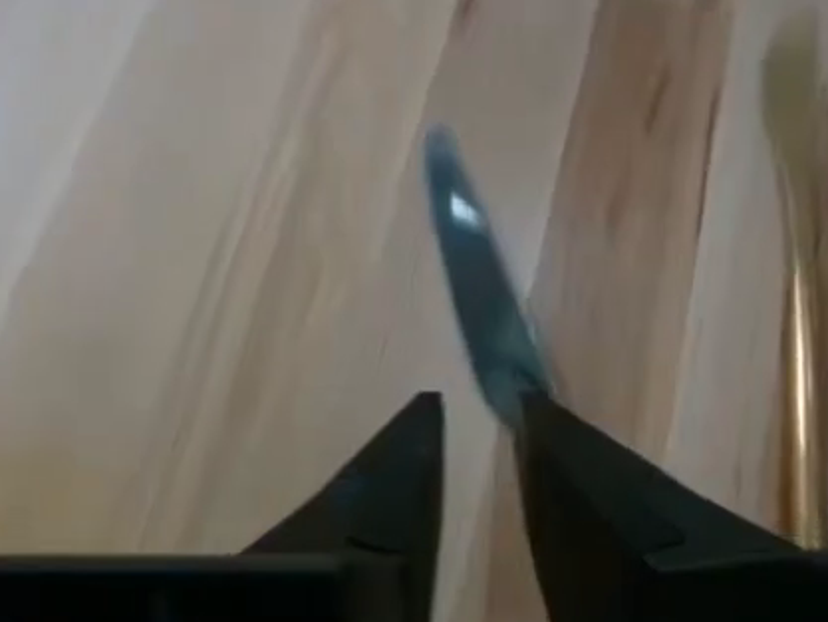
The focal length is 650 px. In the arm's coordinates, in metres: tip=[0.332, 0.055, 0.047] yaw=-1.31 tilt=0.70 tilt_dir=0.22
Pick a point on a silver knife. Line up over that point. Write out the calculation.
Silver knife: pixel (471, 287)
Where the gripper would land: (458, 464)
Error right in the image ≈ 0.005 m
Error up in the image ≈ 0.048 m
Image right, in the arm's axes = (cos(yaw), sin(yaw)) = (cos(-1.31), sin(-1.31)) = (0.258, -0.966)
Image up, in the arm's axes = (-sin(yaw), cos(yaw)) = (0.966, 0.258)
Move = error right · image right + error up · image up = 0.005 · (0.258, -0.966) + 0.048 · (0.966, 0.258) = (0.048, 0.008) m
New position = tip + move = (0.332, 0.055) + (0.048, 0.008) = (0.380, 0.063) m
Distance to move = √(0.048² + 0.008²) = 0.049 m
Lined up already (within 0.02 m)? 0.049 ≥ 0.02, so no
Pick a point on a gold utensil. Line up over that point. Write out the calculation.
Gold utensil: pixel (803, 346)
Where the gripper would land: (458, 464)
Error right in the image ≈ 0.098 m
Error up in the image ≈ 0.033 m
Image right, in the arm's axes = (cos(yaw), sin(yaw)) = (cos(-1.31), sin(-1.31)) = (0.258, -0.966)
Image up, in the arm's axes = (-sin(yaw), cos(yaw)) = (0.966, 0.258)
Move = error right · image right + error up · image up = 0.098 · (0.258, -0.966) + 0.033 · (0.966, 0.258) = (0.057, -0.086) m
New position = tip + move = (0.332, 0.055) + (0.057, -0.086) = (0.389, -0.031) m
Distance to move = √(0.057² + (-0.086)²) = 0.103 m
Lined up already (within 0.02 m)? 0.103 ≥ 0.02, so no
